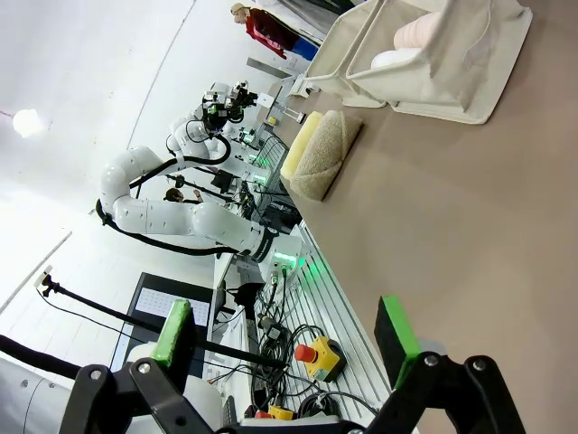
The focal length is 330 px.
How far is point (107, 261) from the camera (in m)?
3.37
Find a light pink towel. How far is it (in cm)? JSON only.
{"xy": [414, 35], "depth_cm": 47.6}
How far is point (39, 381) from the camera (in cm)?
27.1
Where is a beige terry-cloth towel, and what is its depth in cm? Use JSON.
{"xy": [334, 136], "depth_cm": 69.6}
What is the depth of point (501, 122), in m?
0.34
